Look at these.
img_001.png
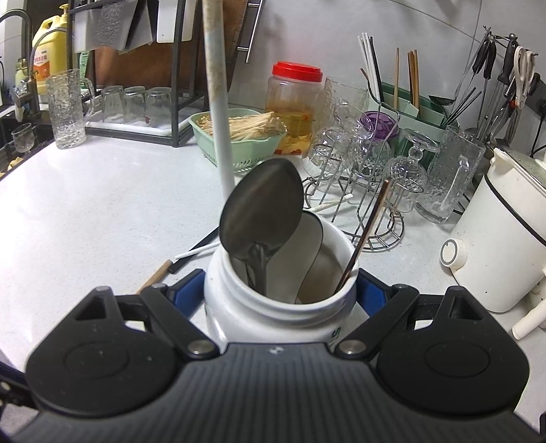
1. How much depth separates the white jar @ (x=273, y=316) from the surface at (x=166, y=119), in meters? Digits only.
0.368
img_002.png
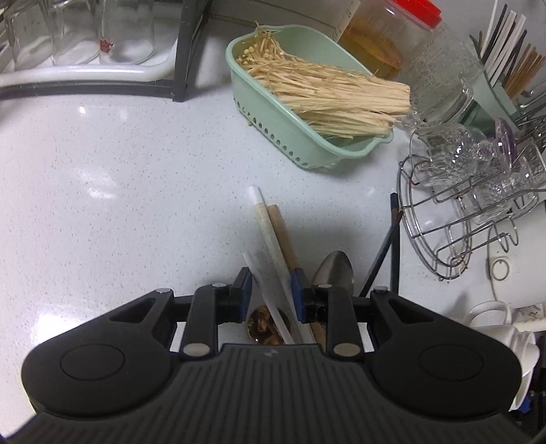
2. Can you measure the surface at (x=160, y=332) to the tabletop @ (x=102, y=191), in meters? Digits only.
0.135
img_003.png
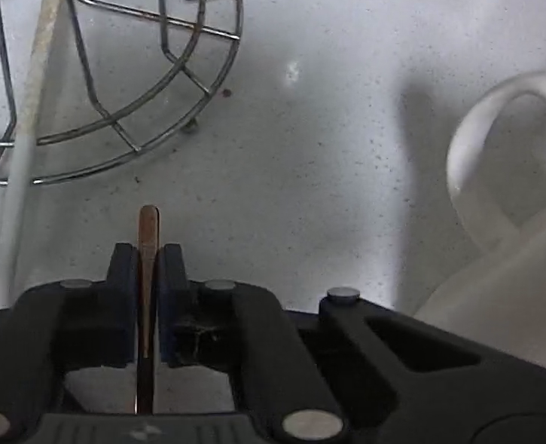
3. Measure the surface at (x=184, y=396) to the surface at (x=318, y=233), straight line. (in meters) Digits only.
0.070
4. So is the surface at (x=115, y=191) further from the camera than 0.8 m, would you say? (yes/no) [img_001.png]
no
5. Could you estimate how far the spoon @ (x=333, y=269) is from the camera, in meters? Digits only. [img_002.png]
0.167
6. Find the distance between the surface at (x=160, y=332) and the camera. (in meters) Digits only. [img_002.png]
0.070
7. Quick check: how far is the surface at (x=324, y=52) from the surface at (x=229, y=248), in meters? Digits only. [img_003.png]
0.093
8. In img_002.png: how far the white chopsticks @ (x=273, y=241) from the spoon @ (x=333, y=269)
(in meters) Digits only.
0.047
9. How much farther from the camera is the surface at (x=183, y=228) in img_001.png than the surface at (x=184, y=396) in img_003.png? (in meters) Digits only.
0.127
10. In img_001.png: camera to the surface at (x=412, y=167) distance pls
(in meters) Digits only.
0.314
